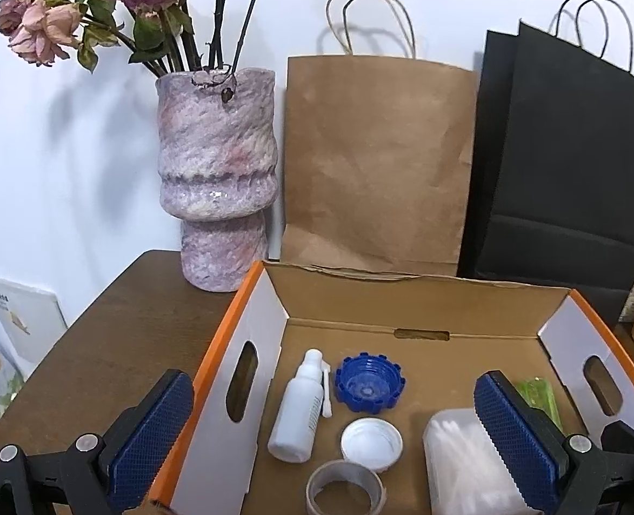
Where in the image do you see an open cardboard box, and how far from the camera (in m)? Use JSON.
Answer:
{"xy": [421, 303], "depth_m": 0.301}

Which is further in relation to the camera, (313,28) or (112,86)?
(112,86)

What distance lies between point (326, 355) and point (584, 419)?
0.25 meters

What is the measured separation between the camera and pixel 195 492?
0.12m

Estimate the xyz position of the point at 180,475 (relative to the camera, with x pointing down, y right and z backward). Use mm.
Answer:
(100, -65, -122)

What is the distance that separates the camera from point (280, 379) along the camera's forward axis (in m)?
0.26

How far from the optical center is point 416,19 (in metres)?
0.30

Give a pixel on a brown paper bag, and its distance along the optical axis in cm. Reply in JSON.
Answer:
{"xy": [379, 163], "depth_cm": 32.6}

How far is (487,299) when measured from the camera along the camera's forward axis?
11.43 inches

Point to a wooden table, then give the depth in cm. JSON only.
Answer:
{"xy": [118, 321], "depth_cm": 31.0}

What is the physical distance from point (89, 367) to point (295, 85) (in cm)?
35.1

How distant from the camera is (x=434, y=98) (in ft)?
0.96

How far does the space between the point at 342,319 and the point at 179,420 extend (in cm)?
23.6

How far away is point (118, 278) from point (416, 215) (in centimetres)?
37.4

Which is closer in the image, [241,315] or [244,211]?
[241,315]

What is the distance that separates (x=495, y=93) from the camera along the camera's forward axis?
26.8cm

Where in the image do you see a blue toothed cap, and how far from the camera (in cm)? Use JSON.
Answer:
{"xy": [369, 382], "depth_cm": 23.7}

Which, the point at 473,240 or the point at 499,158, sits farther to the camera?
the point at 473,240

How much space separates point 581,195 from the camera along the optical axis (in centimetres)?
26.1

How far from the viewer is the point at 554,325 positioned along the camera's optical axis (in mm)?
283

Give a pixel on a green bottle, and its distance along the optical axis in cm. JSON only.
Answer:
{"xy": [542, 399], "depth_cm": 20.3}

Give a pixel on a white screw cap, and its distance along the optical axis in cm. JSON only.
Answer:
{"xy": [369, 442], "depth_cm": 19.1}

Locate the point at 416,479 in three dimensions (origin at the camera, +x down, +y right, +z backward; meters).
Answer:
(0.147, 0.065, -0.179)
